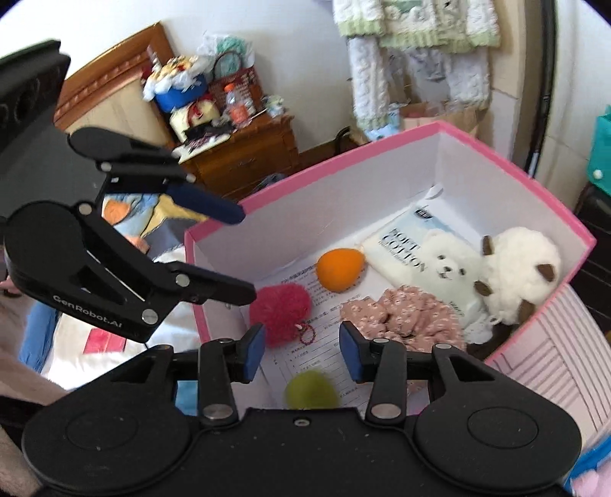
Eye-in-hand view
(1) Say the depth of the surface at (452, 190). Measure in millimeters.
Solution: Maybe 290 mm.
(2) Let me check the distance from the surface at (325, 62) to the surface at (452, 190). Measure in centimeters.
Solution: It's about 123.4 cm.
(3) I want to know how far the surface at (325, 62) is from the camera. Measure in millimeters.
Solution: About 1129 mm from the camera.
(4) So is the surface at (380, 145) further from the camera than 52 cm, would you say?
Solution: No.
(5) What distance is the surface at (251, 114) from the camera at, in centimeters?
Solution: Estimated at 95.0 cm.
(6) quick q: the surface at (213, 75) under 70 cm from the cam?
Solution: No.
